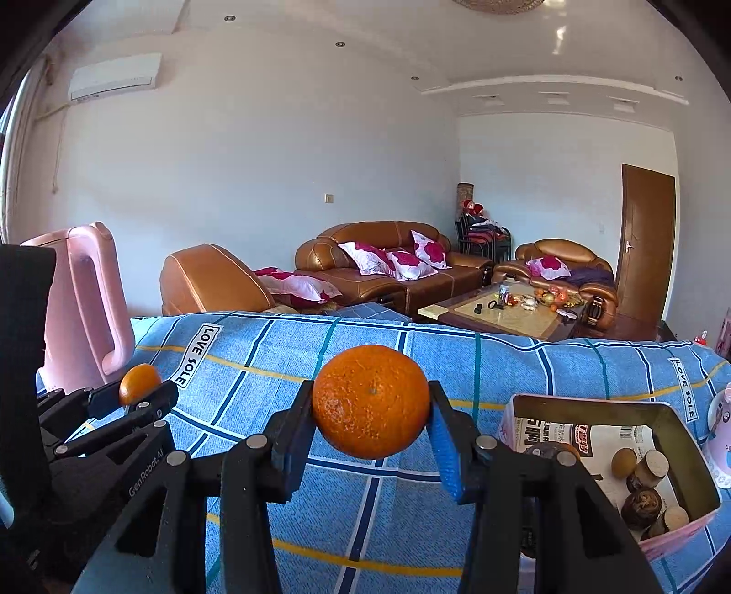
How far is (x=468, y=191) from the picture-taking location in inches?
151.55

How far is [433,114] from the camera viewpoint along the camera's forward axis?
3182 mm

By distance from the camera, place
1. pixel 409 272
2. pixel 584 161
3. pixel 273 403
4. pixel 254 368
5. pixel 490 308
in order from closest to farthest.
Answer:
pixel 273 403 < pixel 254 368 < pixel 490 308 < pixel 409 272 < pixel 584 161

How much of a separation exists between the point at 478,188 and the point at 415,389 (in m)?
4.49

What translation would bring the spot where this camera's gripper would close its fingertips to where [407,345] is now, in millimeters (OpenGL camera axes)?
(38, 6, -148)

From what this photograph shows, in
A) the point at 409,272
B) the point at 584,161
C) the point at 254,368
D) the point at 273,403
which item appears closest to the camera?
the point at 273,403

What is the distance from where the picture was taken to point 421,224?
3.17 meters

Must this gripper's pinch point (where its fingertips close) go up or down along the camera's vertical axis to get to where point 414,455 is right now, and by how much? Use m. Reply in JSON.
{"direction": "down", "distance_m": 0.076}

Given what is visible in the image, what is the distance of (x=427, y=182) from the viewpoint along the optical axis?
3396mm

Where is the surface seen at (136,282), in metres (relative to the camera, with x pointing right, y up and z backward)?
(-1.693, 0.234, -1.520)

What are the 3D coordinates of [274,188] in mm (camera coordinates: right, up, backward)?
(-796, 1063, -2115)

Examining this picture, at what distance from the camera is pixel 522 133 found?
3030 millimetres

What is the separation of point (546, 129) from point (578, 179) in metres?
0.88

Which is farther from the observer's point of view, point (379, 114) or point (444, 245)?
point (444, 245)

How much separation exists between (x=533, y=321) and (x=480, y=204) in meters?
3.15

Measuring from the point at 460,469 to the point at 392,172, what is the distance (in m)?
3.35

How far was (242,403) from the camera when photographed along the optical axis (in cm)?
24.4

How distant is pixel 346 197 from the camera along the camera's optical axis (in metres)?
2.64

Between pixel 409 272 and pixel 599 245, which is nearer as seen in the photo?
pixel 409 272

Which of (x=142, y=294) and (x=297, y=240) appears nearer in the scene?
(x=142, y=294)

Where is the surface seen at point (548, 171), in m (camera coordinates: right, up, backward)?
(2.523, 2.012, -2.960)

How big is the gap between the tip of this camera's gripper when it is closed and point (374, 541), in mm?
104

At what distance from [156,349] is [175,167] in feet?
6.55

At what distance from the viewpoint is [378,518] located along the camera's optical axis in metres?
0.15

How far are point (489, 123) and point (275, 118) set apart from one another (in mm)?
3276

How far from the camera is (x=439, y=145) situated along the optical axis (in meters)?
3.41

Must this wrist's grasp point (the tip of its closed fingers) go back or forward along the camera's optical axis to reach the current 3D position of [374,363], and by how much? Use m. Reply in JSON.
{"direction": "back", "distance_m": 0.029}
